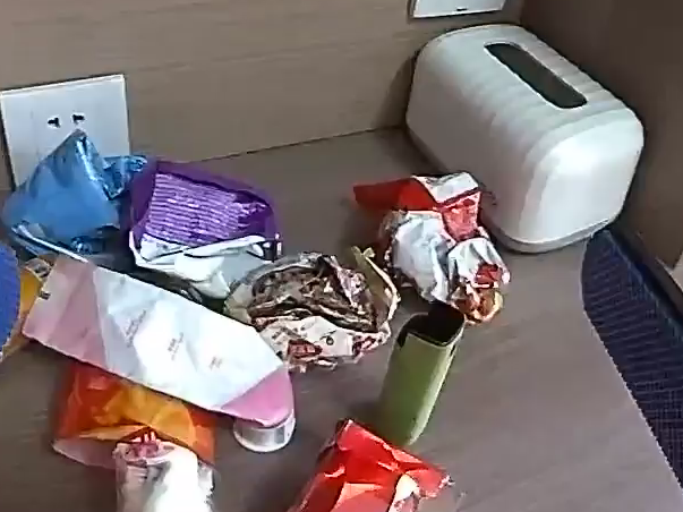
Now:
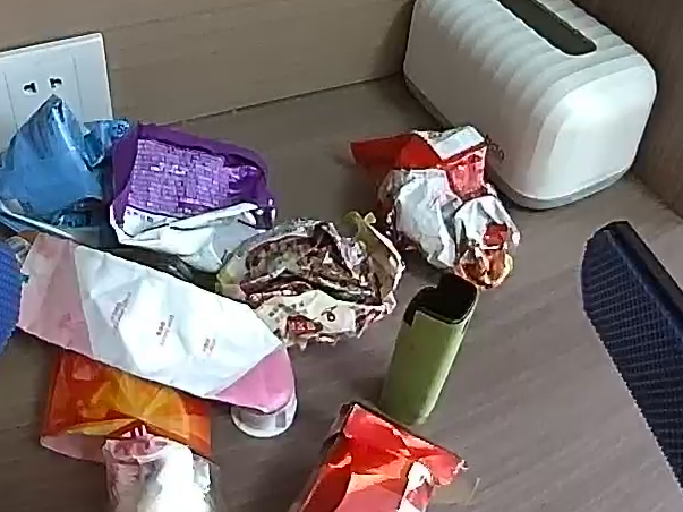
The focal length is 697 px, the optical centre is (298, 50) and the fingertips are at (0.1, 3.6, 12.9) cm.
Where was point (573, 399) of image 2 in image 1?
[553, 427]
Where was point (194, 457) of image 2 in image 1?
[198, 462]
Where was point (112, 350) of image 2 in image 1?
[126, 363]
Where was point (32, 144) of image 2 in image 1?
[55, 174]
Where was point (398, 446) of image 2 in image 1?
[388, 460]
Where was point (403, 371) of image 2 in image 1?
[395, 391]
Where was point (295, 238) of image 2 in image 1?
[299, 268]
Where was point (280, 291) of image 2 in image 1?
[283, 316]
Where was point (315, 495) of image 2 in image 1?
[309, 501]
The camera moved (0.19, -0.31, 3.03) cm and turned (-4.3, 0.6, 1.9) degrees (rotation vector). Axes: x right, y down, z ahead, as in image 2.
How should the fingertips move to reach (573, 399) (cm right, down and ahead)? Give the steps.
Match in image 1: (553, 427)
Lens distortion: too large to triangulate
Depth ≈ 30.4 cm
Right of the camera ≈ 14.1 cm
Down from the camera ≈ 17.9 cm
From the fingertips = (right, down, depth) − fingertips = (14.1, 17.9, 30.4) − (0.1, 3.6, 12.9) = (14.0, 14.3, 17.5) cm
Between the fingers? no
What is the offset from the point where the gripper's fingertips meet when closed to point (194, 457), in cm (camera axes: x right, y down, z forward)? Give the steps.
Match in image 1: (198, 462)
Lens distortion: too large to triangulate
Depth ≈ 24.1 cm
Right of the camera ≈ -4.2 cm
Down from the camera ≈ 16.2 cm
From the fingertips = (right, down, depth) − fingertips = (-4.2, 16.2, 24.1) − (0.1, 3.6, 12.9) = (-4.3, 12.6, 11.2) cm
Between the fingers? no
